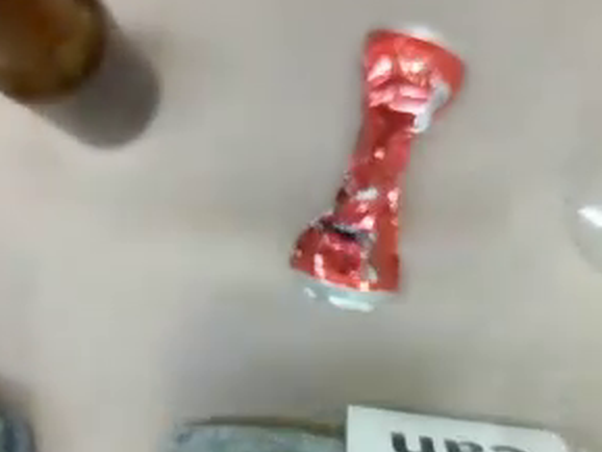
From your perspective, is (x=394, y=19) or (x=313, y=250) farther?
(x=394, y=19)

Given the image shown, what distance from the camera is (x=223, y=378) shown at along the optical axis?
36.5cm

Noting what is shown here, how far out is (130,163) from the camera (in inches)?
14.78

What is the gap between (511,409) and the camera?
14.26 inches

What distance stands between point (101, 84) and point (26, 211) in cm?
11.4

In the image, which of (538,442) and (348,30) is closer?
(538,442)

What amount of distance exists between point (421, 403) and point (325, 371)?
0.165ft

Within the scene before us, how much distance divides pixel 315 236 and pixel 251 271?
0.052 m

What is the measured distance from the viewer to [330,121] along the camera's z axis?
37.6 cm

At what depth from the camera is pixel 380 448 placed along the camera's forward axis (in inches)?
12.61

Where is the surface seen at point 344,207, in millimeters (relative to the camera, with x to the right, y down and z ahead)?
(19, -8, 327)

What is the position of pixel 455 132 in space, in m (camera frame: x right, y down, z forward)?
(0.077, -0.048, 0.375)

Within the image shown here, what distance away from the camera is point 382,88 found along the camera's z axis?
332 mm

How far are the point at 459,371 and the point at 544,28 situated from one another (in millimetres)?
187

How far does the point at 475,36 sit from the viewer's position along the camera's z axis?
1.247ft

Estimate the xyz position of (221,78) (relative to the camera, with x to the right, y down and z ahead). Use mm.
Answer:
(-41, -75, 379)

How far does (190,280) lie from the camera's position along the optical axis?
370 millimetres

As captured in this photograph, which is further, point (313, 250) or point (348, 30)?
point (348, 30)

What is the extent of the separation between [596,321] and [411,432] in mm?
115

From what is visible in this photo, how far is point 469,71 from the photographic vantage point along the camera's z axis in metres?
0.378

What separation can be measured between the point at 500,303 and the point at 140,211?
0.186m
